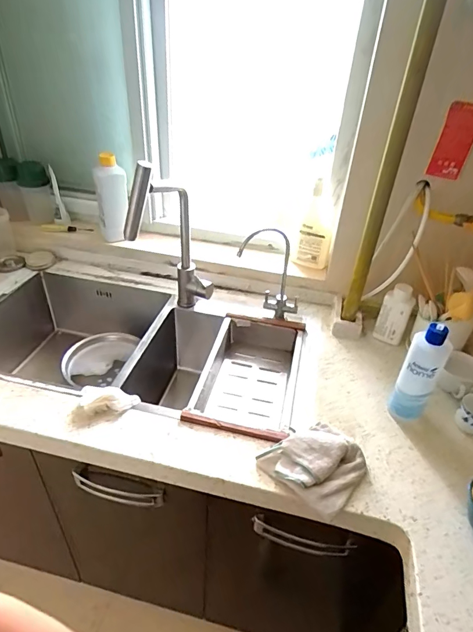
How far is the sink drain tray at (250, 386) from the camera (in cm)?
91.8
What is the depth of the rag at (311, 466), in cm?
68.0
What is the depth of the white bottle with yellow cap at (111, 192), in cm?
114.7
